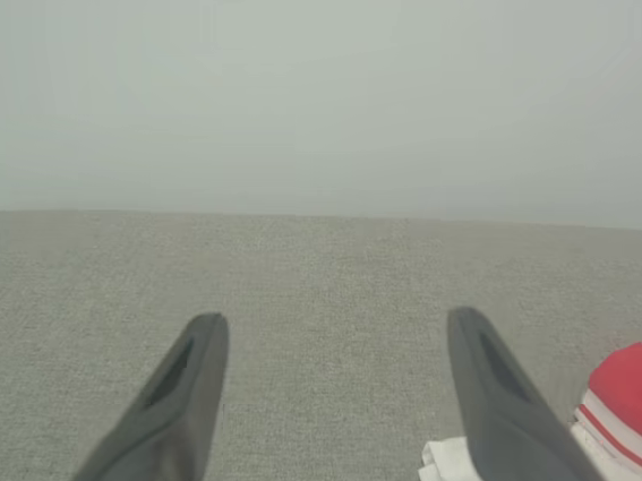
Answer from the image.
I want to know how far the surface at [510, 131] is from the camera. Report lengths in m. 0.616 metres
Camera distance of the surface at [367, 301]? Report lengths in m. 0.357 metres
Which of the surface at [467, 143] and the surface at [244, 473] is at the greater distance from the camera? the surface at [467, 143]
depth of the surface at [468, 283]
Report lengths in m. 0.379 metres
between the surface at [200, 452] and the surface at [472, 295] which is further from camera the surface at [472, 295]
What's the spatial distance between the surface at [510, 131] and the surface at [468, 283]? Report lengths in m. 0.302 metres
